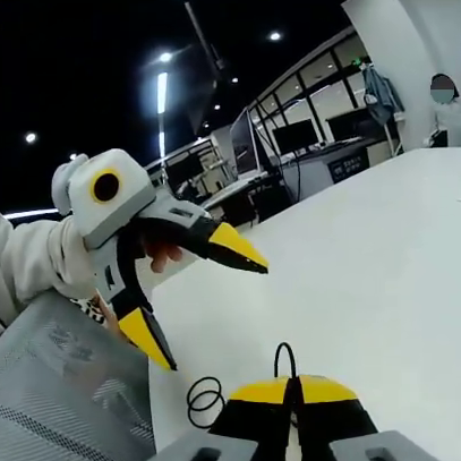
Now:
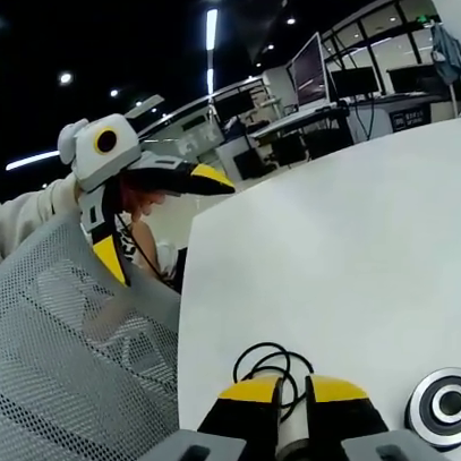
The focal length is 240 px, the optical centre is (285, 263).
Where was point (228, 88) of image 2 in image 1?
[179, 151]
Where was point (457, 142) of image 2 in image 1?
[371, 191]
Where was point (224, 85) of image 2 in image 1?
[175, 148]
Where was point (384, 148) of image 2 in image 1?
[307, 211]
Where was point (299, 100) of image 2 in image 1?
[238, 169]
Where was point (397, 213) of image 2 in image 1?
[301, 273]
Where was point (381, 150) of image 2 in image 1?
[303, 213]
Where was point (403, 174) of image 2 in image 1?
[315, 236]
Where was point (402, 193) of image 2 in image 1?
[310, 254]
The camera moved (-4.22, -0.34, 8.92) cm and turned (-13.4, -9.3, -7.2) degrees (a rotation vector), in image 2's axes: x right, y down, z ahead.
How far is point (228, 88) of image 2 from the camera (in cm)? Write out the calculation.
In image 1: (179, 151)
Lens distortion: too large to triangulate
Estimated depth ~ 395.4 cm
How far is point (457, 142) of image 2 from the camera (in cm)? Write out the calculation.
In image 1: (371, 191)
Lens distortion: too large to triangulate
Estimated depth ~ 37.1 cm
